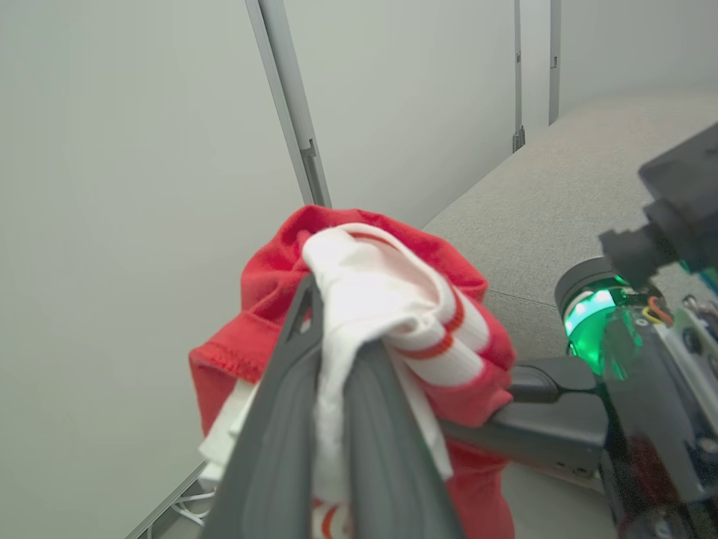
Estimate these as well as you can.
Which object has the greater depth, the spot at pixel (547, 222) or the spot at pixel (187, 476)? spot at pixel (187, 476)
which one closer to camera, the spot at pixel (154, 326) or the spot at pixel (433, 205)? spot at pixel (154, 326)
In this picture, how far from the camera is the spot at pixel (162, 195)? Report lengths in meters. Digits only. 0.496
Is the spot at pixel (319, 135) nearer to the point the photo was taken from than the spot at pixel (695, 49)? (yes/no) Yes
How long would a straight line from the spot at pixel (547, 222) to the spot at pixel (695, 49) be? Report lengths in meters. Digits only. 1.054
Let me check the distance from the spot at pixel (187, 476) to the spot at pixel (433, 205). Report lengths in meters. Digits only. 0.890
